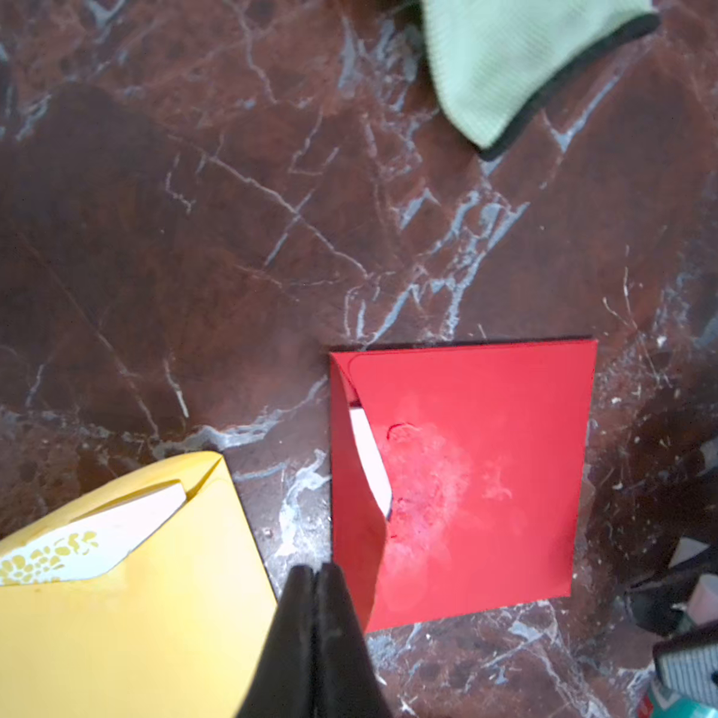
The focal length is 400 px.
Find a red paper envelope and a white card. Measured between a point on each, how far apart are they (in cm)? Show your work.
Red paper envelope: pixel (480, 414), depth ≈ 15.9 cm
White card: pixel (76, 551), depth ≈ 14.0 cm
Offset across the image ≈ 15.3 cm
Depth offset = 15.9 - 14.0 = 1.9 cm
Straight-line distance = √(offset across the image² + depth offset²) = √(15.3² + 1.9²) = 15.4 cm
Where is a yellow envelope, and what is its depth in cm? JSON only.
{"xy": [145, 639], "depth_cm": 15.1}
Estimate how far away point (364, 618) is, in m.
0.161
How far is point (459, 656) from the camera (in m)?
0.180
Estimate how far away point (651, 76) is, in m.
0.150
